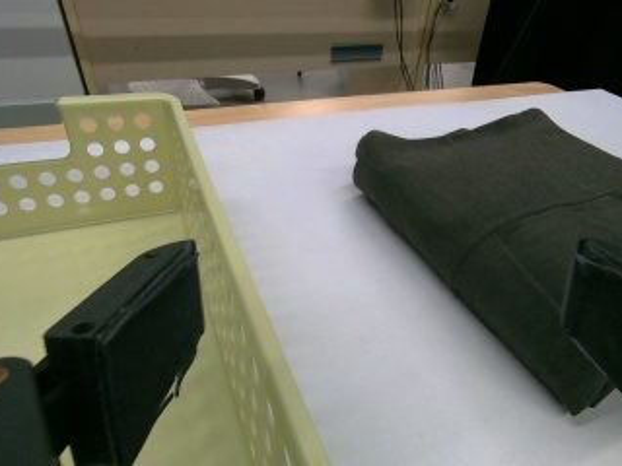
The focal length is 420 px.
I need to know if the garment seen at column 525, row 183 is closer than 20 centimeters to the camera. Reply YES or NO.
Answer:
NO
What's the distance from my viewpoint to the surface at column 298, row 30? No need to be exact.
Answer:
The camera's distance to the surface at column 298, row 30 comes out to 143 centimeters.
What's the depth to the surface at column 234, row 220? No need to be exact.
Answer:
The depth of the surface at column 234, row 220 is 31 centimeters.
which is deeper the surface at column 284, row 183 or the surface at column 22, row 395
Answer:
When the surface at column 284, row 183 and the surface at column 22, row 395 are compared by camera distance, the farther is the surface at column 284, row 183.
